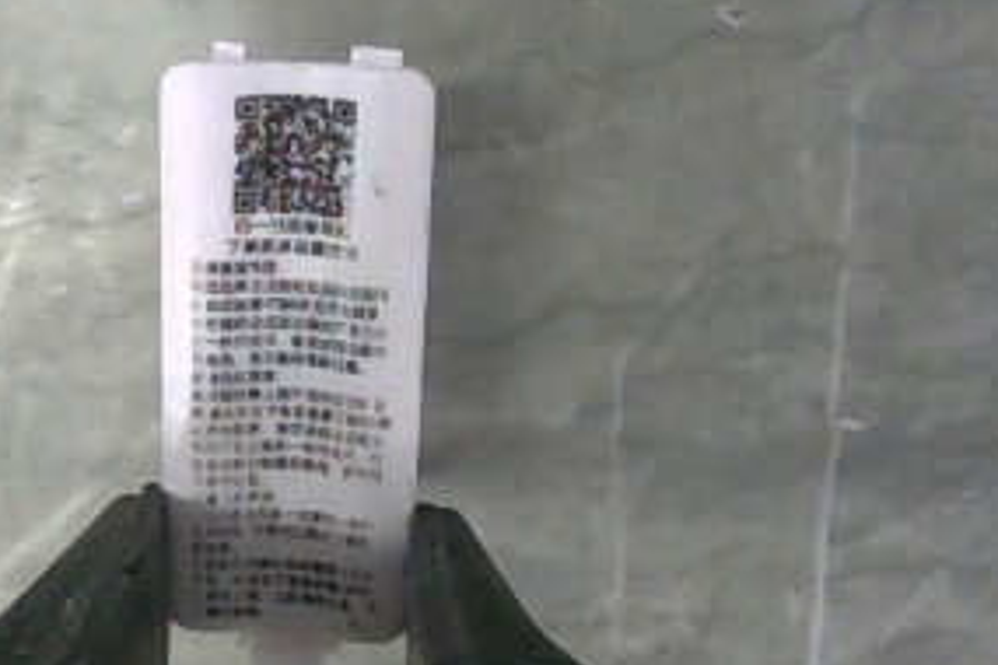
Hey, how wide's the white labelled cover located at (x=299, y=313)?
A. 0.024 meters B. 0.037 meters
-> A
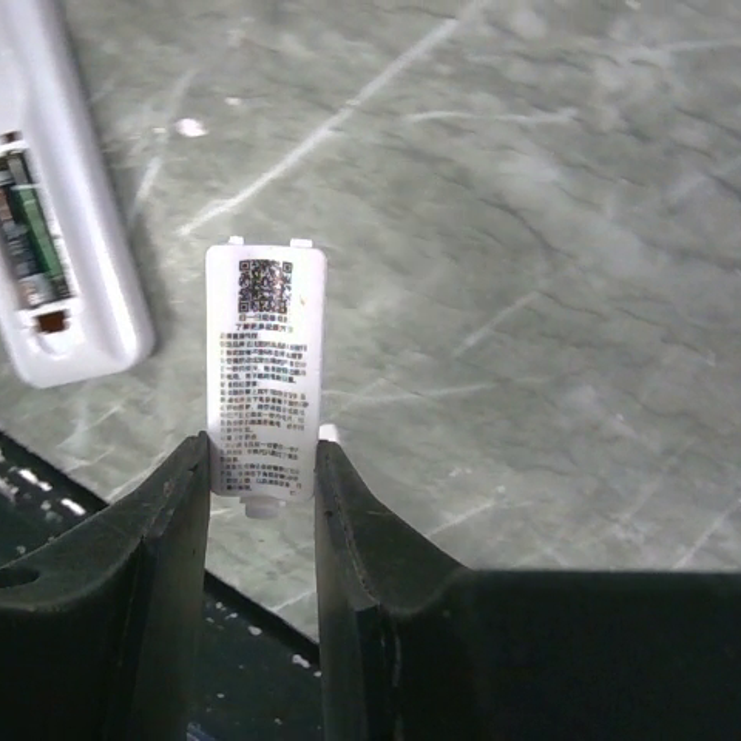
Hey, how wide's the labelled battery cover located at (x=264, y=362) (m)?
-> 0.023 meters
